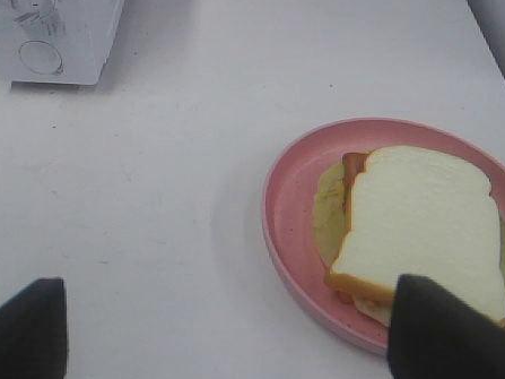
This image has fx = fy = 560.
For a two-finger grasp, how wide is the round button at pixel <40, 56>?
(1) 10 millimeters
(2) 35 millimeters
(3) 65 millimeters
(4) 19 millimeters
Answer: 2
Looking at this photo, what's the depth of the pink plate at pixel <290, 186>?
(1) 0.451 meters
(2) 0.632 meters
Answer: 1
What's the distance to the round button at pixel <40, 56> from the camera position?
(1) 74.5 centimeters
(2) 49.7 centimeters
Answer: 2
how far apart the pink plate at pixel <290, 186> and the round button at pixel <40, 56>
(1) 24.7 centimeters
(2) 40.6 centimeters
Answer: 1
